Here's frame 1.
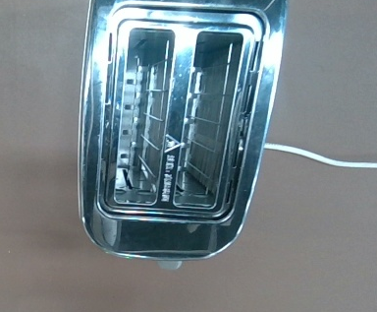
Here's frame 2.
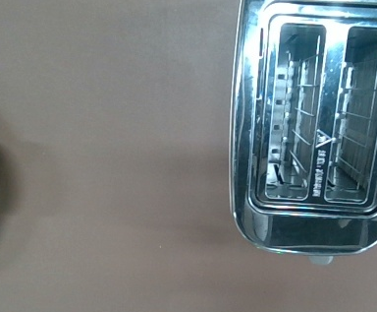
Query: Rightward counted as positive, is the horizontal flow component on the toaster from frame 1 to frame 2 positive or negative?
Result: Positive
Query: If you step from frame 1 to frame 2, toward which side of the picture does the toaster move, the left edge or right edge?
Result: Right edge
